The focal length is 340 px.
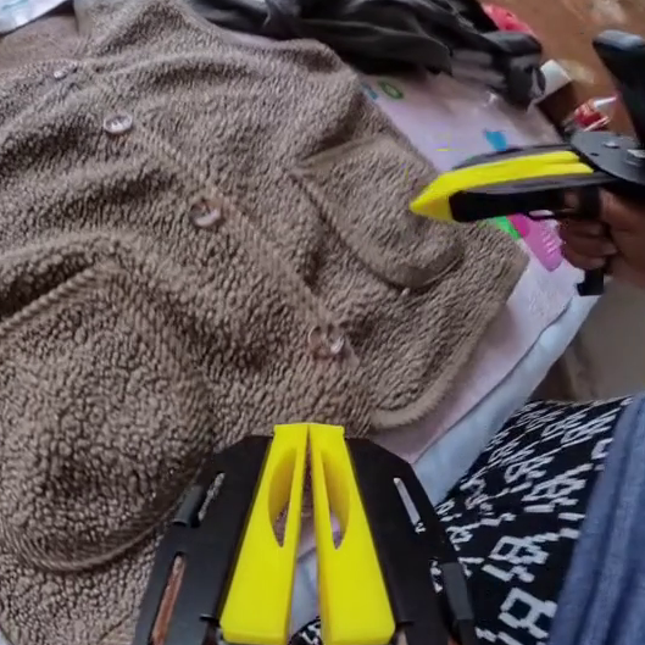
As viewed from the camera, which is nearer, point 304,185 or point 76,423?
point 76,423

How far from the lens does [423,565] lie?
6.2 cm

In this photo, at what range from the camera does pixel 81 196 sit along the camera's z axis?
0.659 ft

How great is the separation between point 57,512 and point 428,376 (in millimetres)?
271

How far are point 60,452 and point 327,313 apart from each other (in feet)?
0.61

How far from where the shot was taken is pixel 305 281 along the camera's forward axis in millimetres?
243

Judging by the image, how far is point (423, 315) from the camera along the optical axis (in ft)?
0.91

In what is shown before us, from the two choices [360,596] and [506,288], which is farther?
[506,288]

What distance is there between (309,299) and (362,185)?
127 mm

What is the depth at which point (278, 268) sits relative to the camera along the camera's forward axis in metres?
0.23

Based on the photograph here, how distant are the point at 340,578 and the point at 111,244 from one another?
0.23 m

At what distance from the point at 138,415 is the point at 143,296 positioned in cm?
7.2

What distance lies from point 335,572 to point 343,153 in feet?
1.04

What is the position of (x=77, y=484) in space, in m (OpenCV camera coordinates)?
(-0.136, 0.079, 0.143)

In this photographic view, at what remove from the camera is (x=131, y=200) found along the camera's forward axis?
0.701 ft

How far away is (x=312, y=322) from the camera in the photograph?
23.2 centimetres

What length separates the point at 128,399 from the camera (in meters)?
0.17

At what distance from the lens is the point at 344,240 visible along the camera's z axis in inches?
10.49

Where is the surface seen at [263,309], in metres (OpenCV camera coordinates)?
(-0.037, -0.009, 0.221)

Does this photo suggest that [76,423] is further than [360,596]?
Yes

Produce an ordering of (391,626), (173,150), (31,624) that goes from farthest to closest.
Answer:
(173,150) > (31,624) > (391,626)

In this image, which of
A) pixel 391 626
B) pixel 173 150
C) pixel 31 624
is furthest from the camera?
pixel 173 150

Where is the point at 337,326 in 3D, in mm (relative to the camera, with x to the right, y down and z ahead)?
(10, 2, 238)
